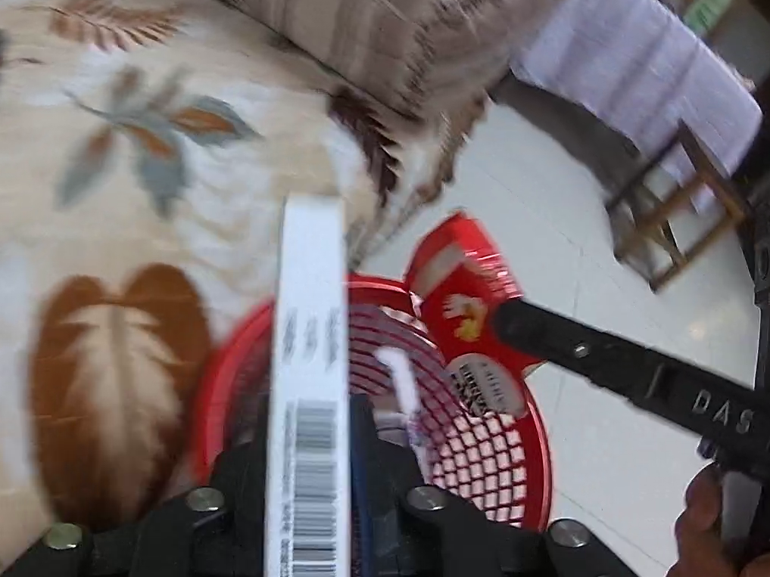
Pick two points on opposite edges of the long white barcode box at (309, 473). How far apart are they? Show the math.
Actual size ≈ 1.4 cm
Endpoints: (266, 473), (350, 474)
Size in pixels = sqrt((350 - 266)^2 + (474 - 473)^2) = 84 px
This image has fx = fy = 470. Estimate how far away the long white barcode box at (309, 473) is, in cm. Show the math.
Distance = focal length * actual size / size in pixels = 470 * 1.4 / 84 = 7.8 cm
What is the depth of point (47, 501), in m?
0.164
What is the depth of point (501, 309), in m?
0.163
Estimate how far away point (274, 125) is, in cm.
34.4
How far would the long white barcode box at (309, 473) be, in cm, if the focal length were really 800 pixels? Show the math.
Distance = focal length * actual size / size in pixels = 800 * 1.4 / 84 = 13.3 cm
